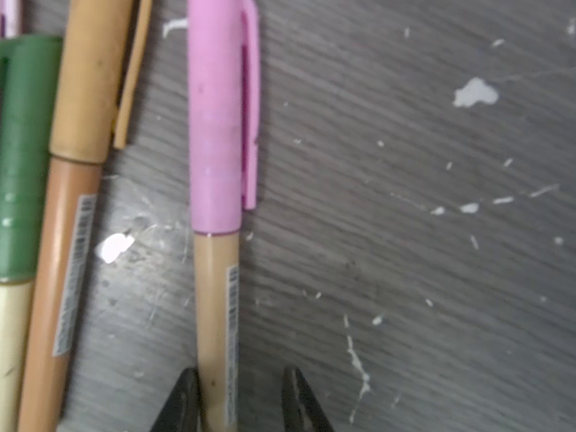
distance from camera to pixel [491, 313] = 4.1 in.
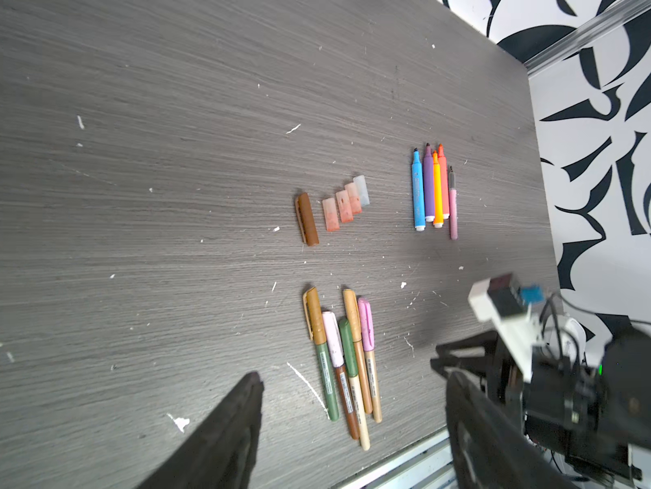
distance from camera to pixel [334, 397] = 12.0 in.
